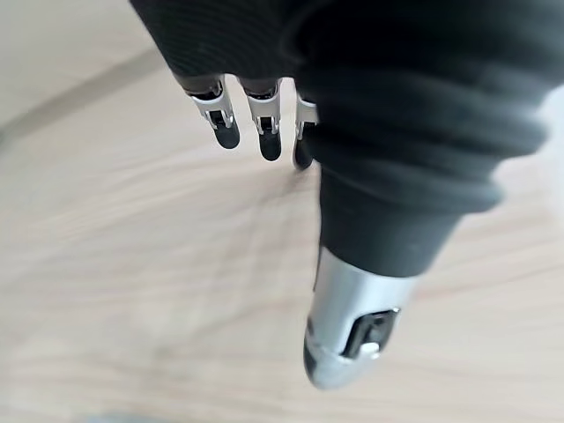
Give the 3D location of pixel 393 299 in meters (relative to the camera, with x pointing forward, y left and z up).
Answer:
(0.090, -0.034, -0.024)

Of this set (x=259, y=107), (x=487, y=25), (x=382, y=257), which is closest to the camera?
(x=487, y=25)

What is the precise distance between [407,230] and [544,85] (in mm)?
36

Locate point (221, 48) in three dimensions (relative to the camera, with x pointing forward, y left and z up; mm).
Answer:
(69, 17, 44)

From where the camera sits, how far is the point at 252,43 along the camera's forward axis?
64 mm

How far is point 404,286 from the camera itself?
86 millimetres

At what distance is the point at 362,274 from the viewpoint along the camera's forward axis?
83mm

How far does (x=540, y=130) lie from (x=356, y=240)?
1.75 inches

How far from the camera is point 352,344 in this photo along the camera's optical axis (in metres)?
0.079

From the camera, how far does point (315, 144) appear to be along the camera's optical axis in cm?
6.8

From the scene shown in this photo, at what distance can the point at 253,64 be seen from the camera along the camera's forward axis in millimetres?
71

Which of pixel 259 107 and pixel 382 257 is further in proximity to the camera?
pixel 259 107

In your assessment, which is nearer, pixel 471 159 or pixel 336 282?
pixel 471 159

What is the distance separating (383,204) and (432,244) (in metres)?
0.020

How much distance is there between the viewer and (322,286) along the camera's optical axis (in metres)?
0.096

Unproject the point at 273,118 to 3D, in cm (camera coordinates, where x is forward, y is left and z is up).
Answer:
(18.0, 1.0, 7.1)

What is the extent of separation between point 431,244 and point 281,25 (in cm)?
6.2

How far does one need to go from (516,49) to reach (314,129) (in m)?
0.040

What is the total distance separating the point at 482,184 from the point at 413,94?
0.088 ft

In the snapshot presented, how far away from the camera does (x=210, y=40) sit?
68 mm

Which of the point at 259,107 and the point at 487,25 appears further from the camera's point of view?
the point at 259,107

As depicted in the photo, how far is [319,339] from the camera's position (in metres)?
0.085

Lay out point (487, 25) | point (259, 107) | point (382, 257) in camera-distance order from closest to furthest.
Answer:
1. point (487, 25)
2. point (382, 257)
3. point (259, 107)
